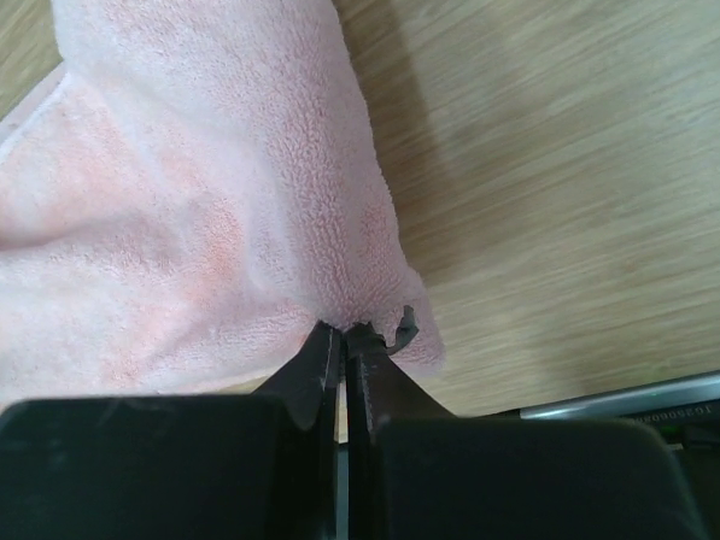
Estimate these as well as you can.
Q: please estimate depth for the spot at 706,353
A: 7.3 inches
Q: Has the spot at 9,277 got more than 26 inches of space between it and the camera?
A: nope
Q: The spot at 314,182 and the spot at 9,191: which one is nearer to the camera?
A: the spot at 314,182
